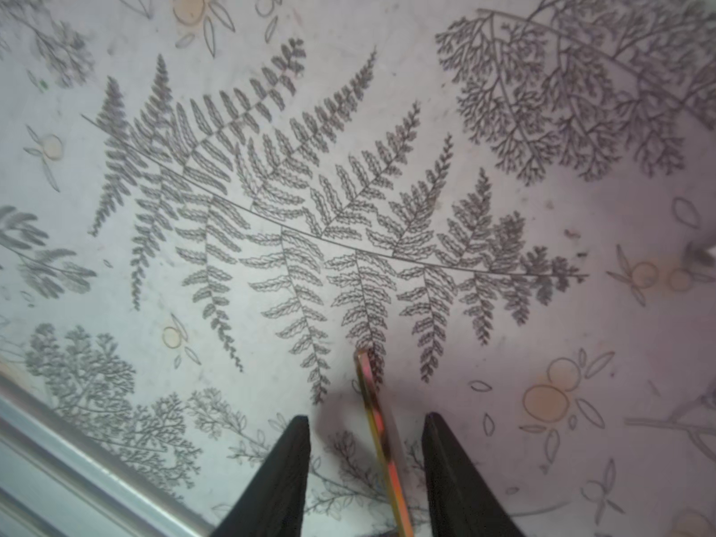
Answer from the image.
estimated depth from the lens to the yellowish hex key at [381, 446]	0.099 meters.
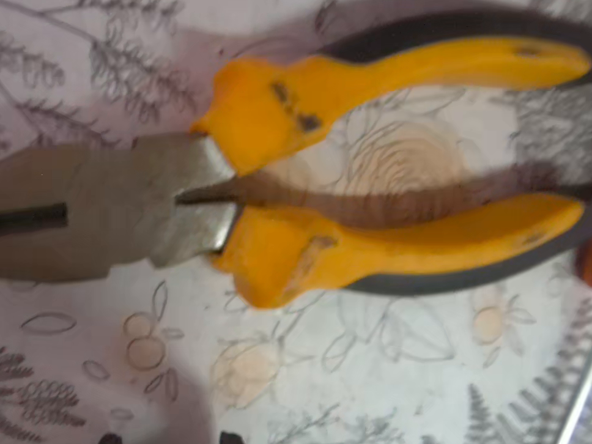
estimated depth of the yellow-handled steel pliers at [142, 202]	0.072 meters.
